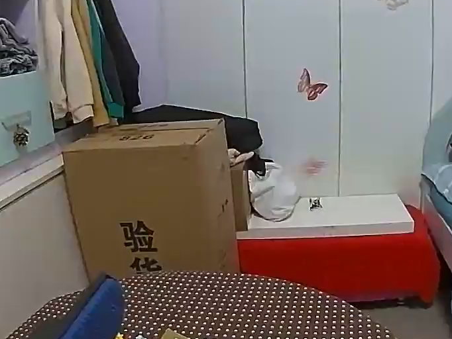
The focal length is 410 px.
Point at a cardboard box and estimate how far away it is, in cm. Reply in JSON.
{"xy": [239, 177], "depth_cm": 149.8}
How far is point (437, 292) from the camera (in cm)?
164.3
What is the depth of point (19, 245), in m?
0.878
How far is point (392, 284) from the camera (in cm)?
152.4
